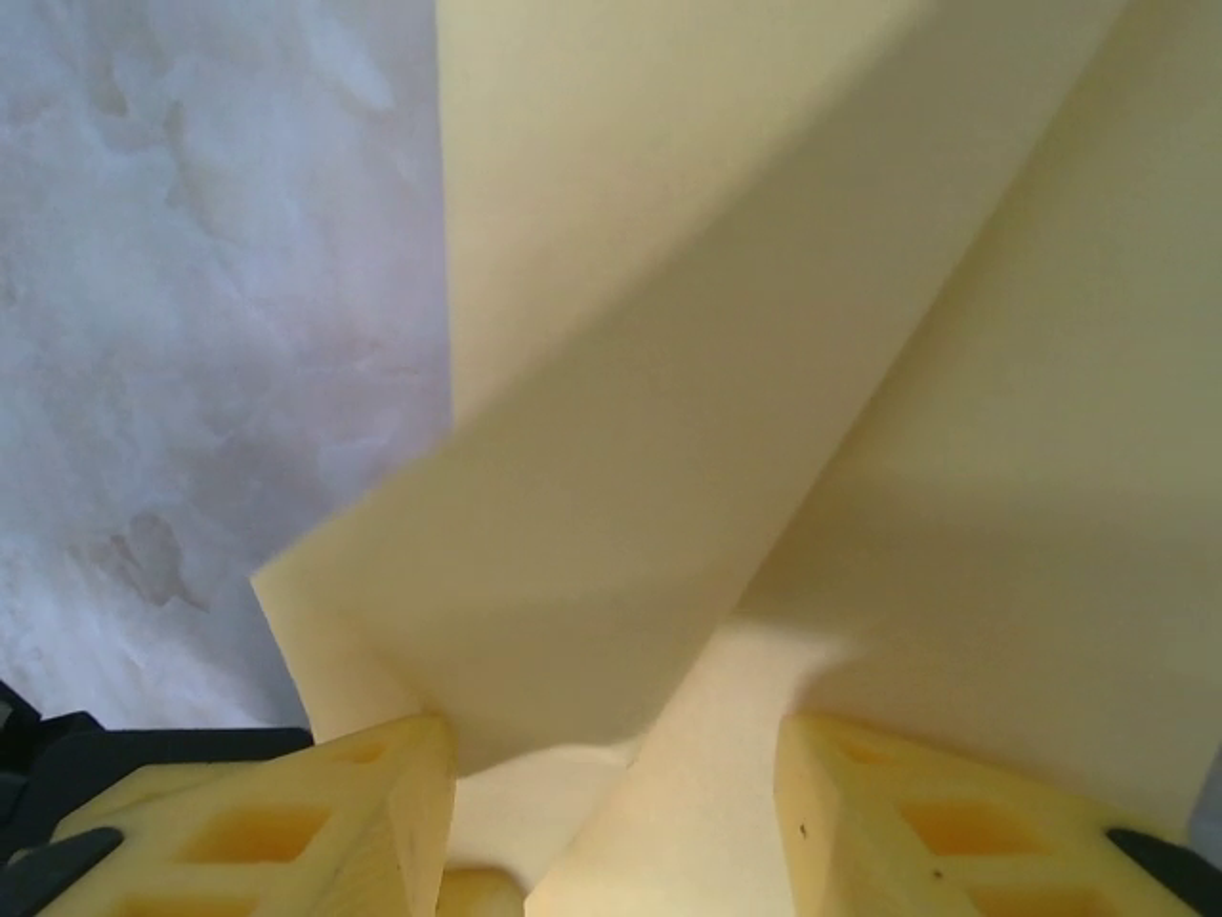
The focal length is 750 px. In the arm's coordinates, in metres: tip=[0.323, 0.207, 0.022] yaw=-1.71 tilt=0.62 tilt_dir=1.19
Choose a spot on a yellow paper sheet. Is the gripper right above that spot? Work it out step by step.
Yellow paper sheet: at (531, 583)
Spot straight below the gripper: (640, 727)
Offset right in the image: about -0.012 m
Offset up in the image: about 0.020 m
Image right, in the arm's axes = (cos(yaw), sin(yaw)) = (cos(-1.71), sin(-1.71)) = (-0.139, -0.990)
Image up, in the arm's axes = (-sin(yaw), cos(yaw)) = (0.990, -0.139)
Move = offset right * image right + offset up * image up = -0.012 * (-0.139, -0.990) + 0.020 * (0.990, -0.139) = (0.021, 0.009) m
New position = tip + move = (0.323, 0.207) + (0.021, 0.009) = (0.344, 0.216) m
Length of the move = sqrt(0.021^2 + 0.009^2) = 0.023 m
Lined up (within 0.02 m)? 0.023 >= 0.02, so no
